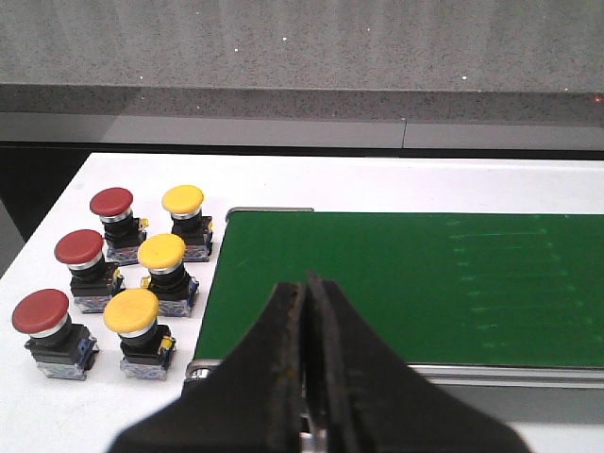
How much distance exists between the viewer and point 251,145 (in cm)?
61.7

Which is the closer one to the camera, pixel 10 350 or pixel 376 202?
pixel 10 350

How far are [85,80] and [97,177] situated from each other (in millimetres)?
119

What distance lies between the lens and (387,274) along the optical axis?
362mm

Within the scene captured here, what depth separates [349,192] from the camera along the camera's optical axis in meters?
0.549

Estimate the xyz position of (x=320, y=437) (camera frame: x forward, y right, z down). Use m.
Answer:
(0.089, 0.003, 0.044)

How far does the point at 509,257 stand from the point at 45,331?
1.156 feet

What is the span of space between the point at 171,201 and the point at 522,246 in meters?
0.306

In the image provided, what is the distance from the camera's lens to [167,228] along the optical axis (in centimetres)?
50.9

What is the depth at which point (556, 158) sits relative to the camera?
599 mm

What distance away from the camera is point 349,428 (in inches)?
2.55

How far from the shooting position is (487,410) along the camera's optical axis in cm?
34.4

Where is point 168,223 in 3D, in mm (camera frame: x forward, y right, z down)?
(516, -150, 20)

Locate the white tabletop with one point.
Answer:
[396, 184]

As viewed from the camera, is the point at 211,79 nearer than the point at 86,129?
Yes

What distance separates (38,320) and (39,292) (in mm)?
27

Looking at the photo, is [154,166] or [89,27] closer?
[154,166]

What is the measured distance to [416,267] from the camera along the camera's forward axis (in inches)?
14.43

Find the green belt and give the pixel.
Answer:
(415, 283)
